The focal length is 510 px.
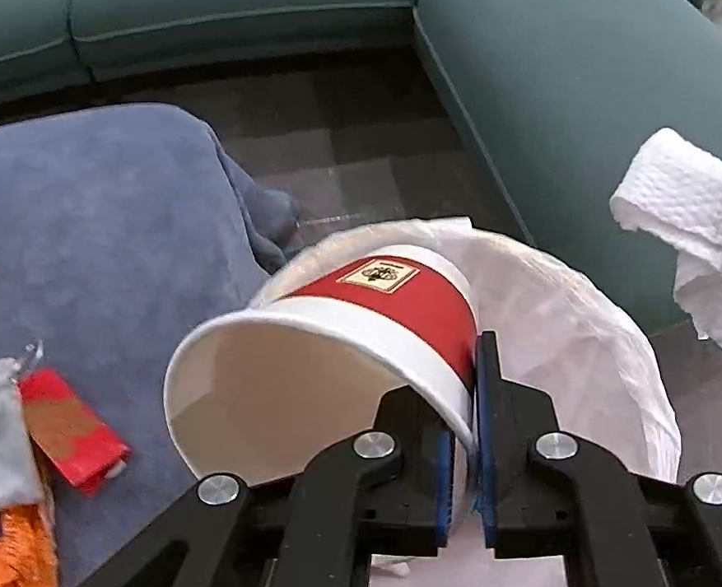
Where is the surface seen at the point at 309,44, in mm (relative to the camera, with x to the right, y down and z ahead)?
(-117, -480, 913)

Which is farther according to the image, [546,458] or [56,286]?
[56,286]

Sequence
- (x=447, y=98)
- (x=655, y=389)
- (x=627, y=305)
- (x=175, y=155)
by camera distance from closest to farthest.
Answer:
(x=655, y=389) → (x=175, y=155) → (x=627, y=305) → (x=447, y=98)

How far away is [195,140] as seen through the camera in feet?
1.488

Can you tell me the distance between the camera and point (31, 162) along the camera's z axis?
1.378 ft

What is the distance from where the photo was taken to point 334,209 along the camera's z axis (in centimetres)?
97.8

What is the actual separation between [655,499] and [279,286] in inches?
9.06

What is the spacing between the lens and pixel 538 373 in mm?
343

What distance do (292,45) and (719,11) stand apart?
171.0cm

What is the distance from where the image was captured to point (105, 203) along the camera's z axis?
0.406 meters

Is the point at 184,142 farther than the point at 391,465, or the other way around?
the point at 184,142

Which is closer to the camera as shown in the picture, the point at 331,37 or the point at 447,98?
the point at 447,98

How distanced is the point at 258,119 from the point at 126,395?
2.892ft

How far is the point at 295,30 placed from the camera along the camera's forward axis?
864 mm

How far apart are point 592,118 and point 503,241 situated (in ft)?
1.290

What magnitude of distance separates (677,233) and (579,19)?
790 millimetres

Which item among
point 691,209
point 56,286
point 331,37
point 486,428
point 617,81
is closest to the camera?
point 486,428

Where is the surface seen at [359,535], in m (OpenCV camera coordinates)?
(-0.002, 0.039, 0.075)

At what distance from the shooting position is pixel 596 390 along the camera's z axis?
0.305 metres

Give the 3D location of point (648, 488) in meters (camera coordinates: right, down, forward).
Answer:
(0.045, 0.035, 0.071)

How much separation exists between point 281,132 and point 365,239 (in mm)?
850

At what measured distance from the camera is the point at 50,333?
1.120ft

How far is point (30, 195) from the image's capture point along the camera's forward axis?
0.401 meters
